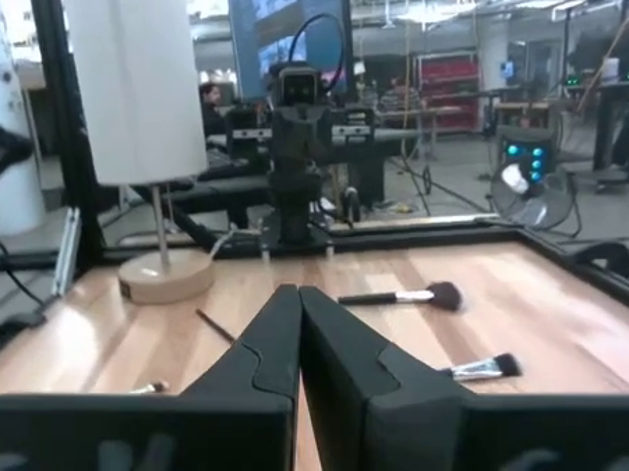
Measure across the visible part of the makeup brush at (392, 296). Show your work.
Real size ≈ 13.1 cm
Edge pixels: (350, 296), (460, 296)
Size in the image = 460 − 350 = 110 px
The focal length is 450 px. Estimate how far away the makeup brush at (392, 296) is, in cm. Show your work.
Depth = focal length × real size ÷ size in the image = 450 × 13.1 ÷ 110 = 53.6 cm
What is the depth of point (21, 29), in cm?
407.0
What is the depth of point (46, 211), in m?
4.304
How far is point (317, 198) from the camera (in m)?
0.753
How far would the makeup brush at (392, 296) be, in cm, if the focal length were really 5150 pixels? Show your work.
Depth = focal length × real size ÷ size in the image = 5150 × 13.1 ÷ 110 = 613.3 cm
